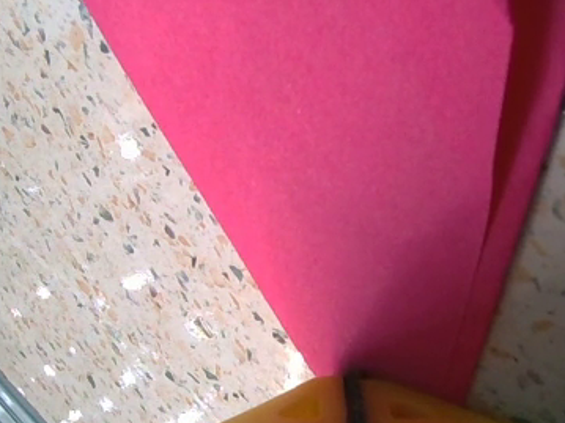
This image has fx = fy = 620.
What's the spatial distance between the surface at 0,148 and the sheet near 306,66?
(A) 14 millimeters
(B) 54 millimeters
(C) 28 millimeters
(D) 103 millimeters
(D) 103 millimeters
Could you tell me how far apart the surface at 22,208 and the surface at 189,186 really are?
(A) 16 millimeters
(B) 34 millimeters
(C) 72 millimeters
(C) 72 millimeters
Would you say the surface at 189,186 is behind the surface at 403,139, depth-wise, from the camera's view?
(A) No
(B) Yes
(B) Yes
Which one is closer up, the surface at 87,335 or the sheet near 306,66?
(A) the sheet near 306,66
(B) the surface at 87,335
(A) the sheet near 306,66
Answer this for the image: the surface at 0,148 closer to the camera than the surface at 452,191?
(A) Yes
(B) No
(B) No
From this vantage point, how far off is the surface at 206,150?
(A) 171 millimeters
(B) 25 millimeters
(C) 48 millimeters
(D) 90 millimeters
(D) 90 millimeters
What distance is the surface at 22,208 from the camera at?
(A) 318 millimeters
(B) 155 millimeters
(B) 155 millimeters
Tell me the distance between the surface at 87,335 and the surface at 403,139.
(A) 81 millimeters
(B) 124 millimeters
(B) 124 millimeters
